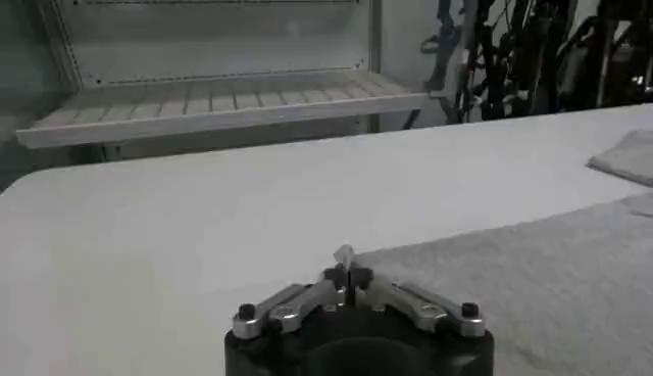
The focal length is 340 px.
Am I right that the spot at pixel [28, 186] is closer to the camera than the spot at pixel [21, 217], or not?
no
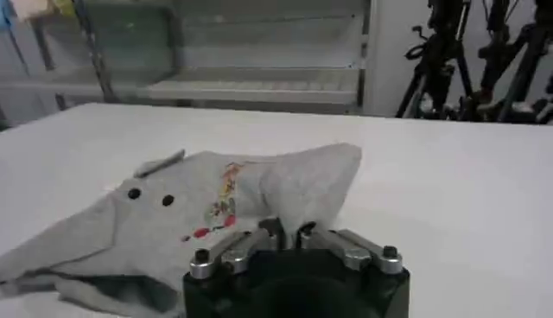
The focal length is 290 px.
Am I right that the spot at pixel [305, 112] is closer to the camera than the spot at pixel [359, 222], or not?
no
